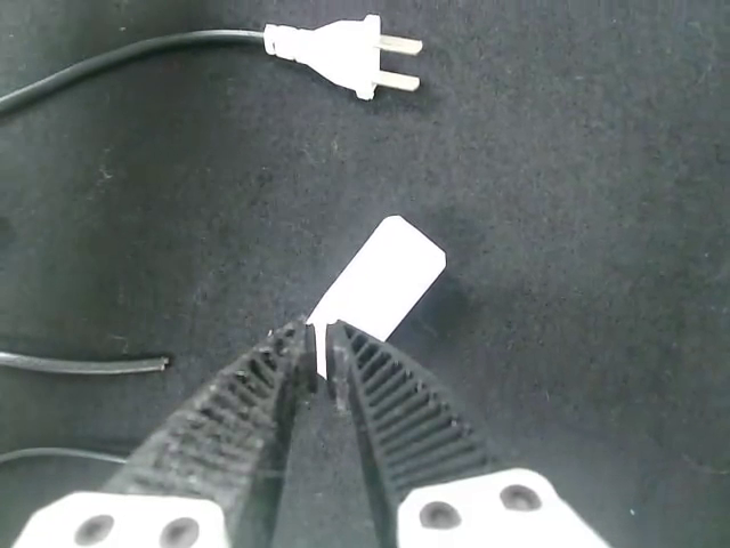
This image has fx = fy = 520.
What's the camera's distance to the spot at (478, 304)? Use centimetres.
The spot at (478, 304) sits about 16.8 centimetres away.
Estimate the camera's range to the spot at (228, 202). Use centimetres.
The spot at (228, 202) sits about 17.5 centimetres away.
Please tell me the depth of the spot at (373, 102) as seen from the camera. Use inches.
It's 6.9 inches away.
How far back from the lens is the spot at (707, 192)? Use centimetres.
I'd say 16.9 centimetres.
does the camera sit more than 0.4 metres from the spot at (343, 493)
no
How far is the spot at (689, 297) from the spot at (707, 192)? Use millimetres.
Estimated: 35 millimetres.
